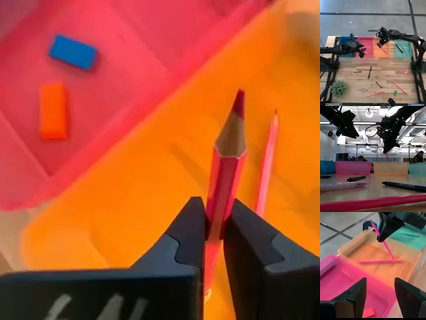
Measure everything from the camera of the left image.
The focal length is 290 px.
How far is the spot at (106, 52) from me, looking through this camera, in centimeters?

27.4 centimeters

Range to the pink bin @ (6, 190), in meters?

0.220 meters

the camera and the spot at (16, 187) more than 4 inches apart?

Yes

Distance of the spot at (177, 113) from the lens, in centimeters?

21.8 centimeters

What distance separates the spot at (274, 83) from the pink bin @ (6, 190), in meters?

0.222 meters

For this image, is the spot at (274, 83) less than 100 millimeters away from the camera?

No

